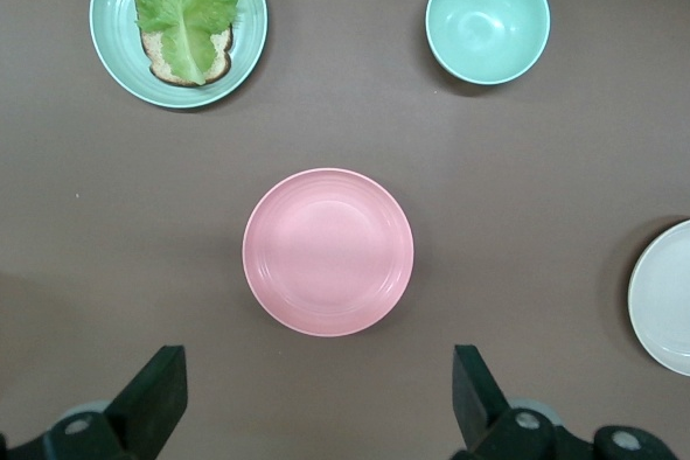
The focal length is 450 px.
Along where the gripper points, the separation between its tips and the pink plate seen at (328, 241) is 0.380 m.
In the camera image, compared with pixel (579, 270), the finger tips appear lower.
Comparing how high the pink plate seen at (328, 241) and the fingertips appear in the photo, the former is higher.
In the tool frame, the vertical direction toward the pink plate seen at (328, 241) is down.
